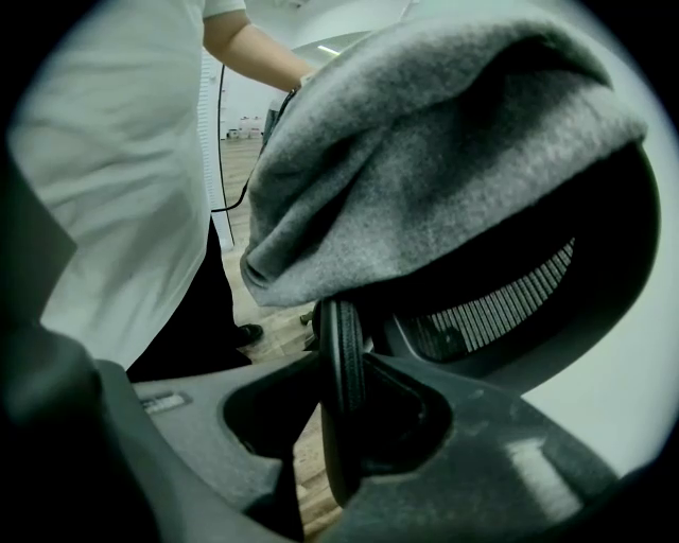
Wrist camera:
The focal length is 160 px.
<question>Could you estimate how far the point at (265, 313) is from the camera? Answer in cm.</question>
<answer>113.6</answer>
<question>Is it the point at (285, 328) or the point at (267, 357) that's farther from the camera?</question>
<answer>point at (285, 328)</answer>
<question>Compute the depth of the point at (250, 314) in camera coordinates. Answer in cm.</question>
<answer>109.7</answer>
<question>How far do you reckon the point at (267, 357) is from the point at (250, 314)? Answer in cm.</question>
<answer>35.2</answer>
